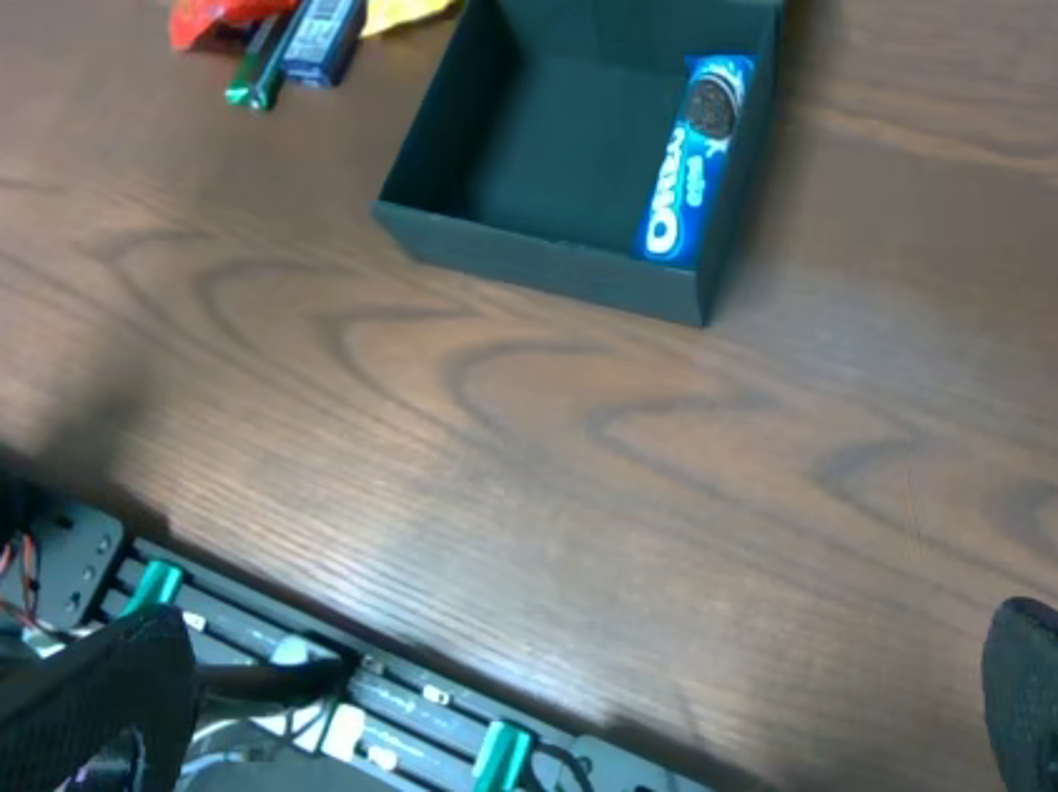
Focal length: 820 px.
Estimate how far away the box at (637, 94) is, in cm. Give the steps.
Physical span ≈ 21.0 cm
Edge pixels: (448, 44), (766, 129)
Span in pixels = √((766 − 448)² + (129 − 44)²) = 329 px
Depth = focal length × physical span / span in pixels = 820 × 21.0 / 329 = 52.3 cm
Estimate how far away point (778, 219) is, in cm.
51.0
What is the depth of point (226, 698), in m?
0.369
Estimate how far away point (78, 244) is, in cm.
61.7
